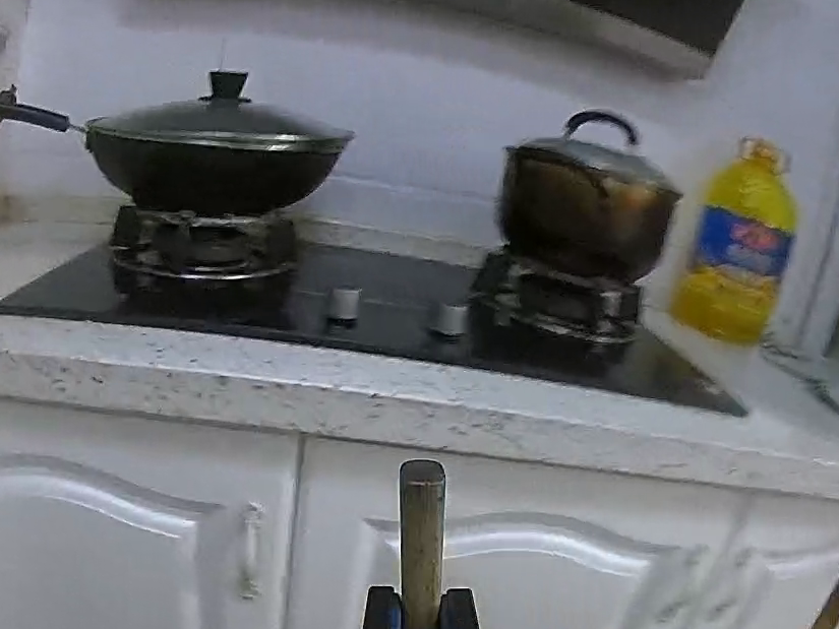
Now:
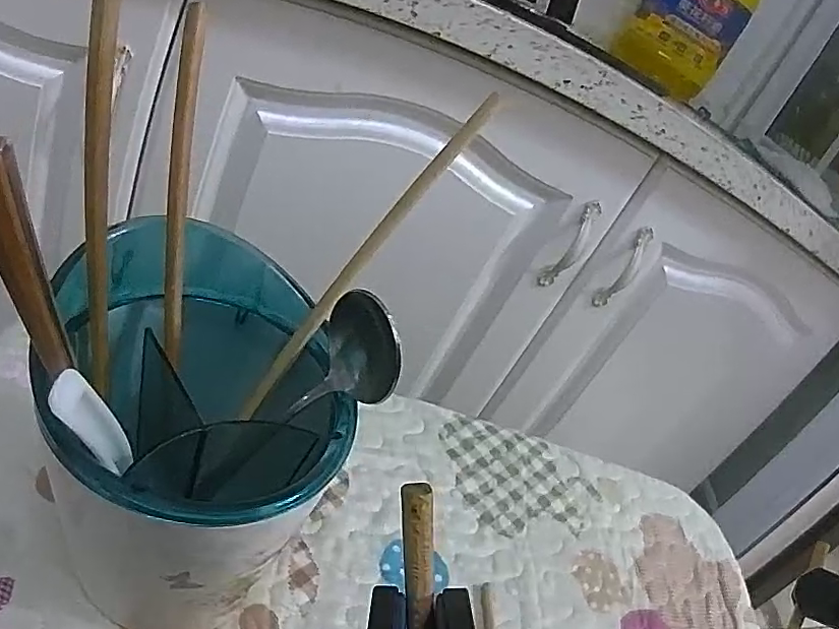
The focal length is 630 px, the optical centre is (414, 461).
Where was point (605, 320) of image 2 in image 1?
[725, 624]
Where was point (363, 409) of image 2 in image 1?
out of view
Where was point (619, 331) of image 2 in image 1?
out of view
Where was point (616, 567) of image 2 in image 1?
out of view
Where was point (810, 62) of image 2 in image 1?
out of view
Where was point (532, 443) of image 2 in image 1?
out of view
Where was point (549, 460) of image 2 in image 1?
out of view
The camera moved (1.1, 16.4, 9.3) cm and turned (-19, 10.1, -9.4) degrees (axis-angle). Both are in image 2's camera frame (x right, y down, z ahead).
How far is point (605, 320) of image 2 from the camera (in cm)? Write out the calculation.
In image 1: (725, 624)
Lens distortion: too large to triangulate
Depth by eye ≈ 66.6 cm
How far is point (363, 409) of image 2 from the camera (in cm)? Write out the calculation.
In image 1: out of view, so can't triangulate
Depth by eye ≈ 41.0 cm
